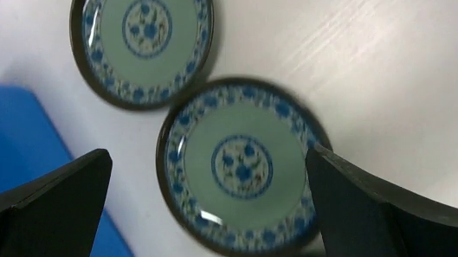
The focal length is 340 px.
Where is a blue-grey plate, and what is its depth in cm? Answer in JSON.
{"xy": [234, 144], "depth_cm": 28.2}
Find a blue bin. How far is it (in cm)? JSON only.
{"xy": [2, 142], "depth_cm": 29.3}
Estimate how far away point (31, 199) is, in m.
0.089
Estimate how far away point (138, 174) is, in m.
0.331
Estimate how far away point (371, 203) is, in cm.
8.4
